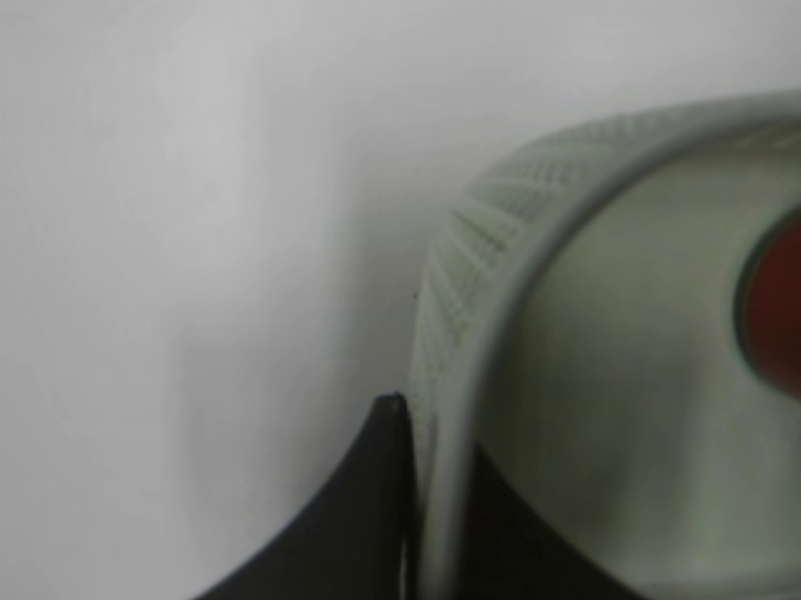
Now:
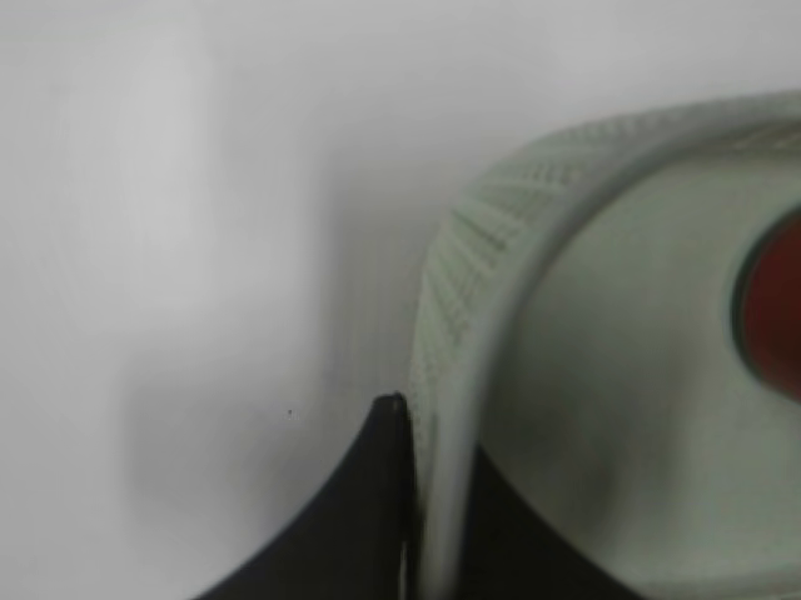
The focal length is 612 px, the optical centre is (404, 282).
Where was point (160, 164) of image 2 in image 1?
out of view
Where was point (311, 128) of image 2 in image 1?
out of view
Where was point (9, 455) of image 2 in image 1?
out of view
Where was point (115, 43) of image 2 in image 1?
out of view
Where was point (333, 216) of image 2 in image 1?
out of view
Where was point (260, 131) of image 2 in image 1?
out of view
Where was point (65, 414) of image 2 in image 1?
out of view
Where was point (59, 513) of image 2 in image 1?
out of view
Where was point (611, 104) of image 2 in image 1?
out of view
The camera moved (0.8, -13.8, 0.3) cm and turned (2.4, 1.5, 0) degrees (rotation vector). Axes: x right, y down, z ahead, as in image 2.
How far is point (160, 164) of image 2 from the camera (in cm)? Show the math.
Match in image 1: out of view, so can't triangulate
Depth by eye ≈ 14.2 cm
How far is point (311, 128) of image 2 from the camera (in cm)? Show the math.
Match in image 1: out of view, so can't triangulate
Depth by eye ≈ 14.5 cm
